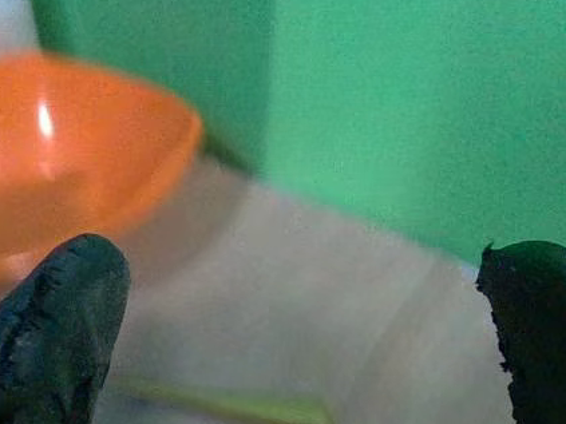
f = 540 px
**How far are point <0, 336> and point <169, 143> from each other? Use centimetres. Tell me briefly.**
Point <169, 143> lies at a distance from point <0, 336> of about 22.6 cm.

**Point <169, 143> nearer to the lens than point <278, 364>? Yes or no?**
no

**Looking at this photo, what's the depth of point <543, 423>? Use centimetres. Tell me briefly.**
The z-distance from the camera to point <543, 423> is 8.1 cm.

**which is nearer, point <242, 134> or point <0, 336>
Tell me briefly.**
Looking at point <242, 134> and point <0, 336>, the camera sits closer to point <0, 336>.

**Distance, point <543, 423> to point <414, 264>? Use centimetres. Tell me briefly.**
Straight-line distance, point <543, 423> to point <414, 264>: 22.0 cm.

